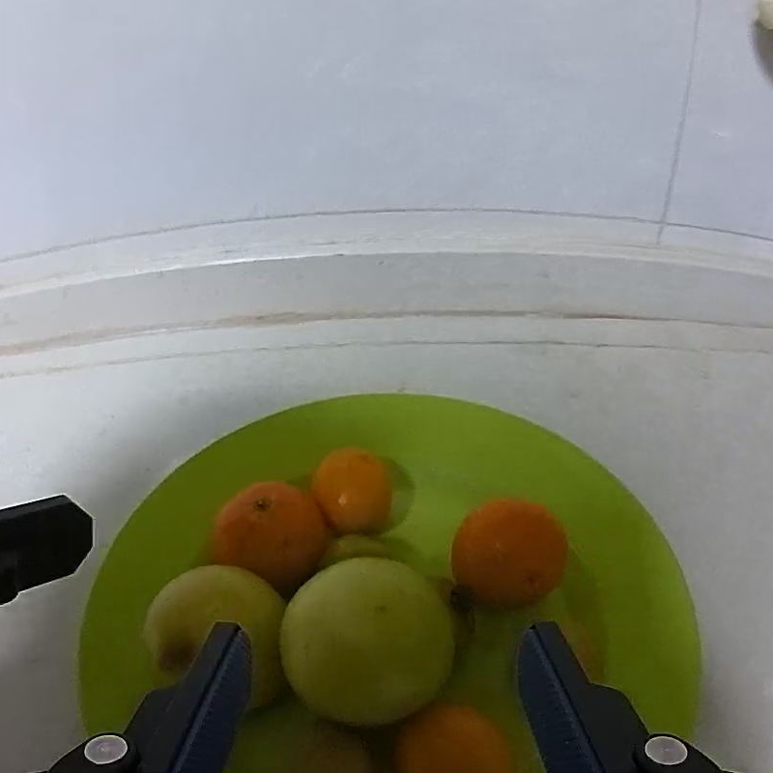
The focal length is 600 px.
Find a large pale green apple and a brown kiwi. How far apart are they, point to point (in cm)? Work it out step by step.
Large pale green apple: pixel (365, 642), depth ≈ 15.3 cm
Brown kiwi: pixel (326, 764), depth ≈ 15.6 cm
Gap across the image ≈ 4.1 cm
Depth gap = 15.6 - 15.3 = 0.3 cm
Distance = √(gap across the image² + depth gap²) = √(4.1² + 0.3²) = 4.1 cm
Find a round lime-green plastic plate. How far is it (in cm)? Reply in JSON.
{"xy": [647, 582], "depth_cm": 20.2}
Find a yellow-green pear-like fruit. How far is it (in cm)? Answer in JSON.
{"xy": [203, 605], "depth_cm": 16.3}
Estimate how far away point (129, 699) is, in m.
0.177
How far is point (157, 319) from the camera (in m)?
0.343
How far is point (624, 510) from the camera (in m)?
0.223
